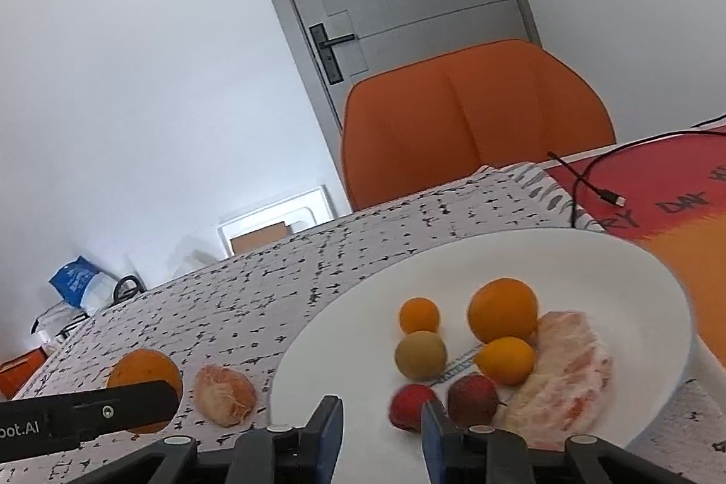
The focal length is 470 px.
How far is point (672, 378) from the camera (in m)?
0.146
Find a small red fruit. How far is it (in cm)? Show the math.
Location: (409, 406)
Endpoints: (399, 428), (421, 383)
Span in pixels = √((421 - 399)² + (428 - 383)²) = 50 px
Actual span ≈ 2.3 cm
Distance from the camera = focal length · actual span / span in pixels = 470 · 2.3 / 50 = 21.6 cm
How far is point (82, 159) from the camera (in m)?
1.666
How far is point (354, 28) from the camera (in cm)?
149.7
